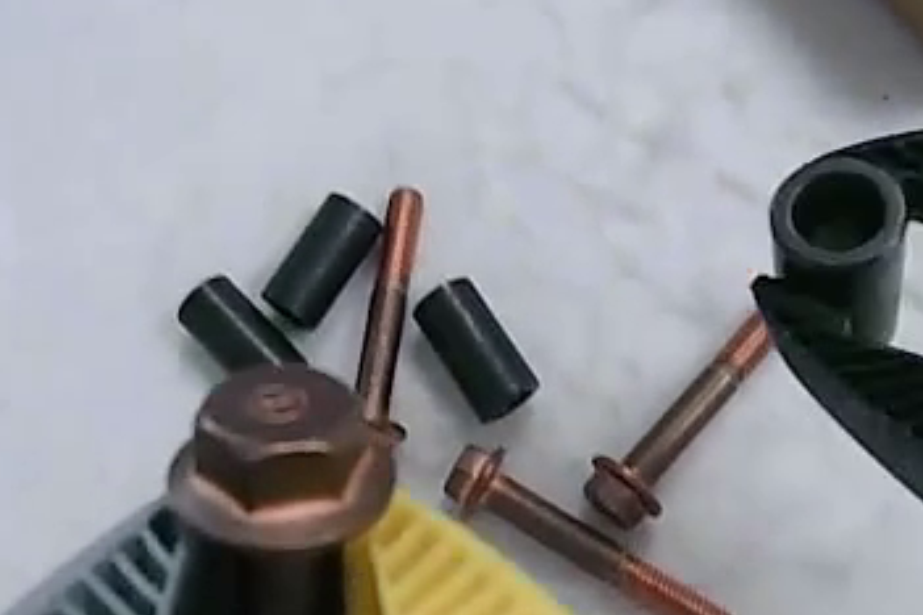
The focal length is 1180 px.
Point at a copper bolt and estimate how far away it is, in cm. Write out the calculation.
Position in the image: (479, 482)
Edges: (452, 468), (729, 613)
Size in pixels = √((729 − 452)² + (613 − 468)²) = 313 px
True size ≈ 7.8 cm
Distance = focal length × true size ÷ size in pixels = 1180 × 7.8 ÷ 313 = 29.4 cm
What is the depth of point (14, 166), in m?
0.397
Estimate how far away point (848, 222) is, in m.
0.175
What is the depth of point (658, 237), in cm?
34.2
